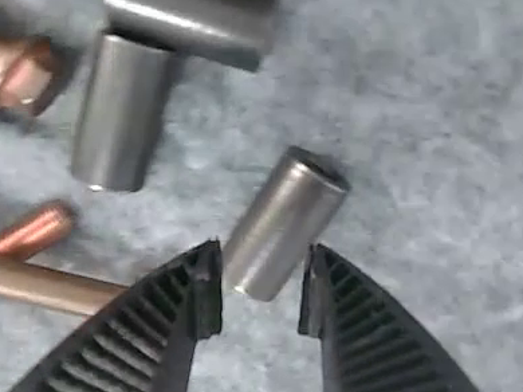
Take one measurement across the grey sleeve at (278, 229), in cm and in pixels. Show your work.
Actual span: about 3.9 cm
Opposite edges: (238, 290), (325, 160)
Span in pixels = sqrt((325 - 238)^2 + (290 - 160)^2) = 156 px
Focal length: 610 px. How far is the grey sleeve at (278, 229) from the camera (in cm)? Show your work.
Depth = focal length * actual span / span in pixels = 610 * 3.9 / 156 = 15.2 cm
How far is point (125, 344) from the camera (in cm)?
9.9
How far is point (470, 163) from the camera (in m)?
0.147
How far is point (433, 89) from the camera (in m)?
0.142
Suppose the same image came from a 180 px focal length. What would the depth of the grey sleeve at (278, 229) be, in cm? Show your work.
Depth = focal length * actual span / span in pixels = 180 * 3.9 / 156 = 4.5 cm
